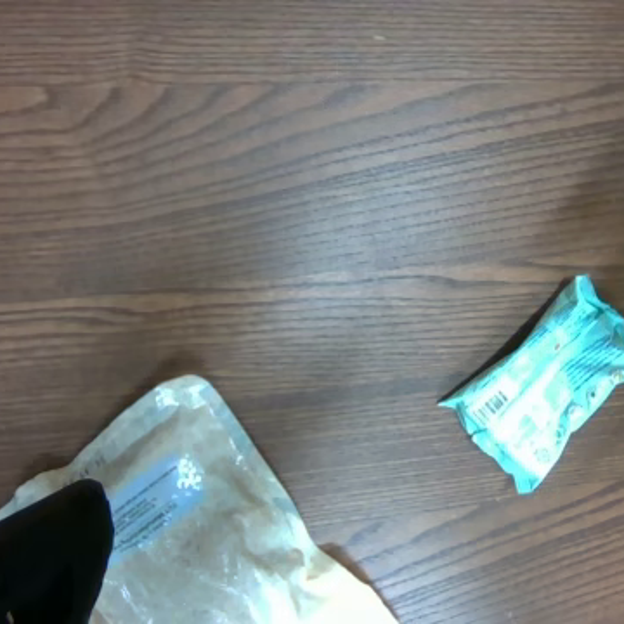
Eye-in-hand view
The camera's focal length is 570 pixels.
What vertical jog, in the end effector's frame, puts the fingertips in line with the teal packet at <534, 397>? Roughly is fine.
down 14 centimetres

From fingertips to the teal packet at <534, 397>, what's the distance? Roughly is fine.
approx. 29 centimetres

